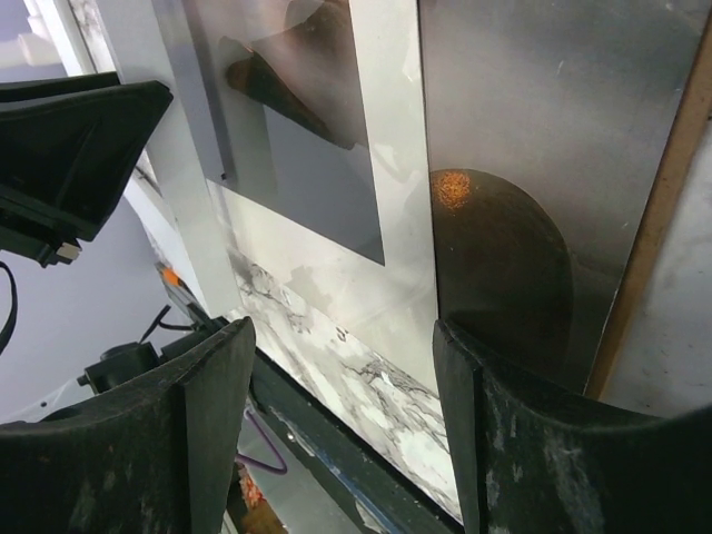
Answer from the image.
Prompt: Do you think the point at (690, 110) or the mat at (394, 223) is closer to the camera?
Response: The point at (690, 110).

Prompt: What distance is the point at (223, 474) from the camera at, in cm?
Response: Depth: 11.4 cm.

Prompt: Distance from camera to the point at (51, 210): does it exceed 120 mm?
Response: Yes

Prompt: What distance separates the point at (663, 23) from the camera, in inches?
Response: Maybe 2.7 in.

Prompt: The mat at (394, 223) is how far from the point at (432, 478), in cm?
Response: Around 14.1 cm, point to point.

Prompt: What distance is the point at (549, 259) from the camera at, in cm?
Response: The depth is 10.4 cm.

